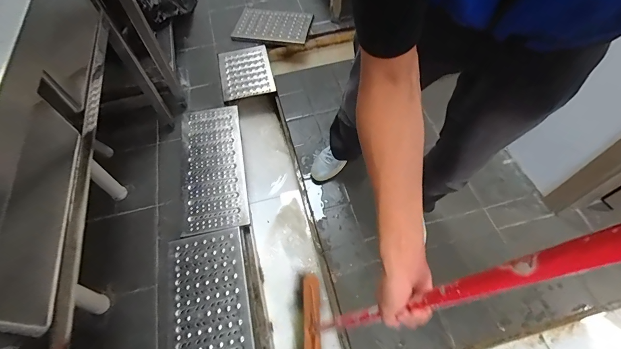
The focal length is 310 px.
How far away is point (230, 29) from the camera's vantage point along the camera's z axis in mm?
1527

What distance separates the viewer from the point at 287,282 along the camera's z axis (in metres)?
1.090

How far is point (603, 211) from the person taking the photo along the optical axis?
1042 millimetres

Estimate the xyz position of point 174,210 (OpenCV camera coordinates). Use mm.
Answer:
(-481, 129, 1106)

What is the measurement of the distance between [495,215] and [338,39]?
1070 millimetres

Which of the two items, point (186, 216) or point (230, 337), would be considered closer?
point (230, 337)

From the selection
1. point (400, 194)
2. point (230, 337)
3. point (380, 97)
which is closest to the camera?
point (380, 97)

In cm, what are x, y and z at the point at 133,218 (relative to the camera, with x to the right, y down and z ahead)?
(-63.2, 15.7, 111.6)

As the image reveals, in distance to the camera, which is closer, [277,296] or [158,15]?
[277,296]

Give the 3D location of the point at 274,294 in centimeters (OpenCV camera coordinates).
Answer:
(-12.0, 40.4, 105.7)

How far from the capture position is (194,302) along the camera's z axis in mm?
942

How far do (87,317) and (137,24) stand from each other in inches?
36.14

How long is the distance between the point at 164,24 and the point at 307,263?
1.138 metres

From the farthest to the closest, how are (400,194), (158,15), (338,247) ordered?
(158,15) → (338,247) → (400,194)

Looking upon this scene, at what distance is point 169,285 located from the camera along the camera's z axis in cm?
97.0

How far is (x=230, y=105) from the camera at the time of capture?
4.430 ft

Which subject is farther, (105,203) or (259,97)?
(259,97)

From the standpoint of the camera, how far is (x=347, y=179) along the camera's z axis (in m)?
1.150

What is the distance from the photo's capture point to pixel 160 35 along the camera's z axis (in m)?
1.297

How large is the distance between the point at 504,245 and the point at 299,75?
105.7 centimetres

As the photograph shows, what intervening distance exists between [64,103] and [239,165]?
0.630m

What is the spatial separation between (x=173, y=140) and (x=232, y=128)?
23.9 centimetres

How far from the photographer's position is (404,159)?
37.3cm
